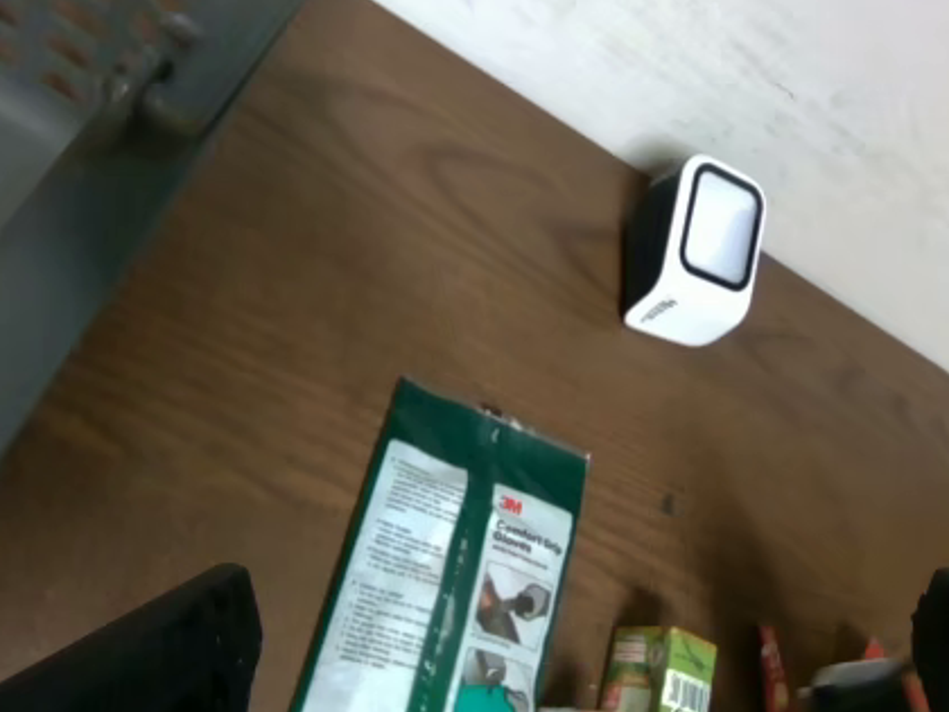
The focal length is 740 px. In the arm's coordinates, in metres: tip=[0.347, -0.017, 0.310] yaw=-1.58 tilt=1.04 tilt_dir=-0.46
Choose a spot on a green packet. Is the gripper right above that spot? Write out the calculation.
Green packet: pixel (432, 636)
Spot straight below the gripper: (160, 654)
Error right in the picture ≈ 0.126 m
Error up in the picture ≈ 0.013 m
Picture right, in the arm's axes = (cos(yaw), sin(yaw)) = (cos(-1.58), sin(-1.58)) = (-0.009, -1.000)
Picture up, in the arm's axes = (-sin(yaw), cos(yaw)) = (1.000, -0.009)
Move = error right × picture right + error up × picture up = 0.126 × (-0.009, -1.000) + 0.013 × (1.000, -0.009) = (0.012, -0.126) m
Target = tip + move = (0.347, -0.017) + (0.012, -0.126) = (0.359, -0.143) m
Length of the move = √(0.012² + (-0.126)²) = 0.127 m
Lined up (within 0.02 m)? 0.127 ≥ 0.02, so no
